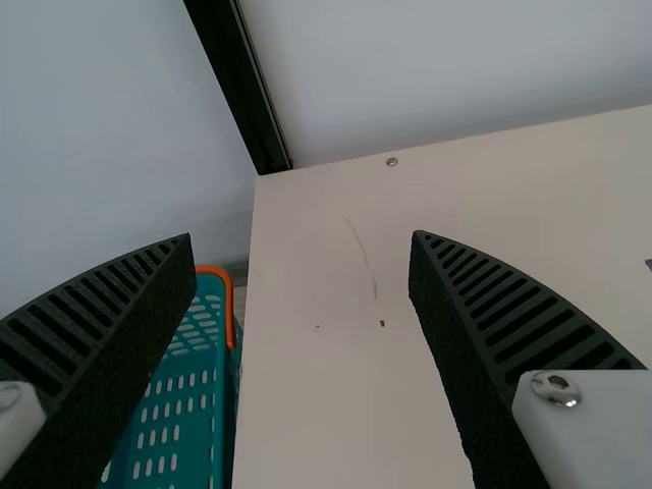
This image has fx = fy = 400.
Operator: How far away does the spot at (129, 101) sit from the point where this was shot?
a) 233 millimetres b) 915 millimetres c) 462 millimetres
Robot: c
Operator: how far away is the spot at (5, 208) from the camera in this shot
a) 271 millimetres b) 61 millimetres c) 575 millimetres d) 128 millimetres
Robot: c
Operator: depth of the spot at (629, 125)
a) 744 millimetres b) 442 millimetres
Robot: b
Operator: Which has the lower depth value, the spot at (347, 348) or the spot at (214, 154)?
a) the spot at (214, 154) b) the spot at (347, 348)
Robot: b
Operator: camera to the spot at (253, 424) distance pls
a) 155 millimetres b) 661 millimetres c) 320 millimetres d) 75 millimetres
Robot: c
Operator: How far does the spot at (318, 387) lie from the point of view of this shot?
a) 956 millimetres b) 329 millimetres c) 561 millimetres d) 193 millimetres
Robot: b
